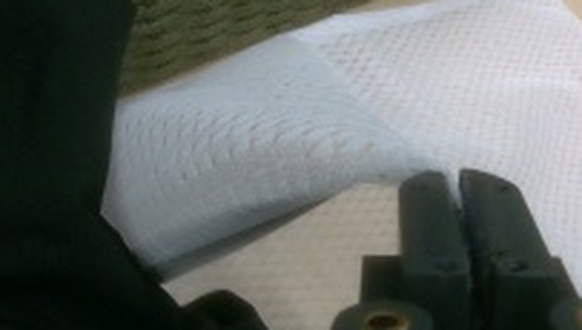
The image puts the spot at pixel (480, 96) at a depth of 34.7 centimeters.
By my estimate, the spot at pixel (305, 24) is 36.5 centimeters from the camera.
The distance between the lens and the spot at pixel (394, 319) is 7.2 centimeters.
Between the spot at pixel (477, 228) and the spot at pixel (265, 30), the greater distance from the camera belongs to the spot at pixel (265, 30).
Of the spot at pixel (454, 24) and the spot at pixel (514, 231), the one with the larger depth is the spot at pixel (454, 24).
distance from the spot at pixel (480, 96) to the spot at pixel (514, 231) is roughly 27.3 centimeters
